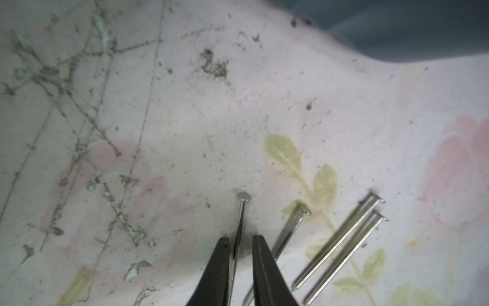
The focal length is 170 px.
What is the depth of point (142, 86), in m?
0.07
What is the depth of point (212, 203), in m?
0.09
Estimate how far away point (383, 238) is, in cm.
10.6
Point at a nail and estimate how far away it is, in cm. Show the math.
Pixel: (357, 217)
Opposite edges: (297, 277), (378, 196)
Apparent span = √((378 - 297)² + (277 - 196)²) = 115 px
Actual span ≈ 6.6 cm
Depth = focal length × actual span / apparent span = 170 × 6.6 / 115 = 9.8 cm
